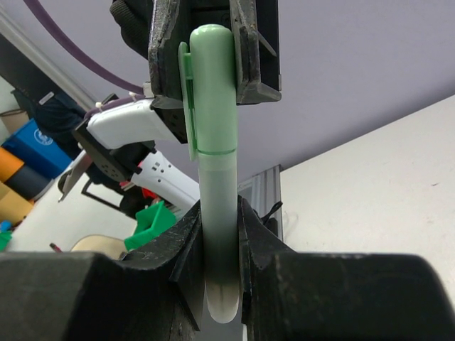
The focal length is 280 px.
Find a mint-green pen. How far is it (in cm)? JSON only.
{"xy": [207, 69], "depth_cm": 8.8}
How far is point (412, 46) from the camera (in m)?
0.580
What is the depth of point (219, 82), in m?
0.089
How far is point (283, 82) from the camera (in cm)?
65.7
